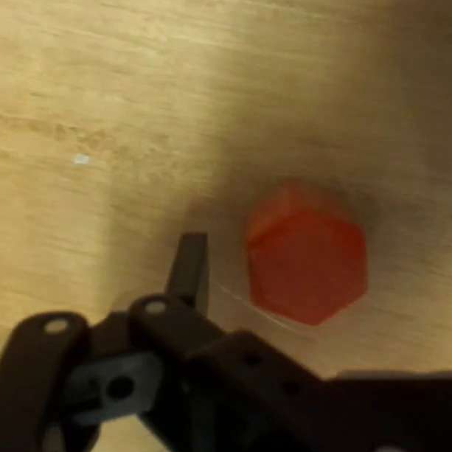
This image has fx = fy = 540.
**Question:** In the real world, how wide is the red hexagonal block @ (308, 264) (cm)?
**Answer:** Roughly 3.5cm.

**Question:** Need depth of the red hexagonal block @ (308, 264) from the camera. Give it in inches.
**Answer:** Roughly 6.1in.

